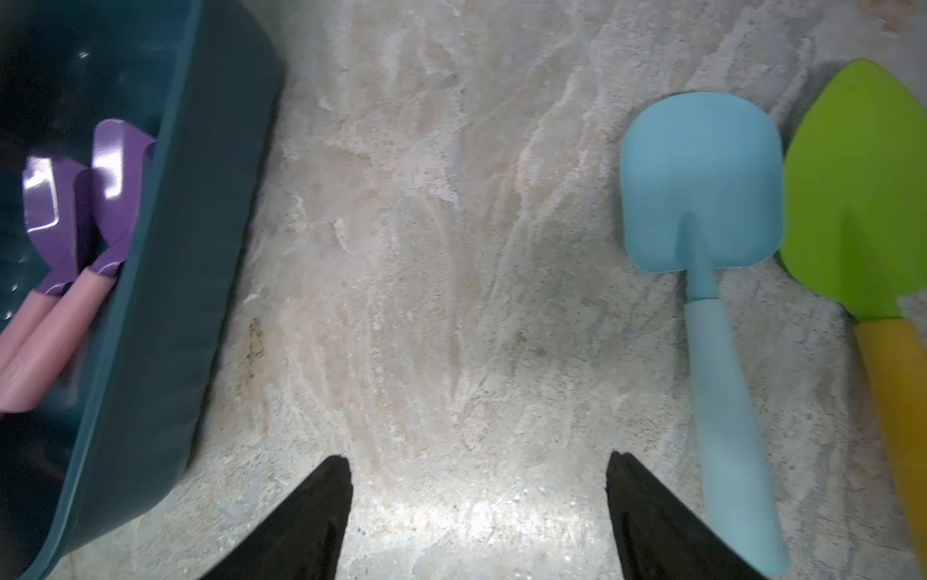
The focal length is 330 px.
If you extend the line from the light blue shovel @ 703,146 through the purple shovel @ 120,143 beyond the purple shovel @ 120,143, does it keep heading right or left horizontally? left
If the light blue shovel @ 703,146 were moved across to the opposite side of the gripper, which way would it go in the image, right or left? left
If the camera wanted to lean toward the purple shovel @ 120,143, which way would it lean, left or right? left
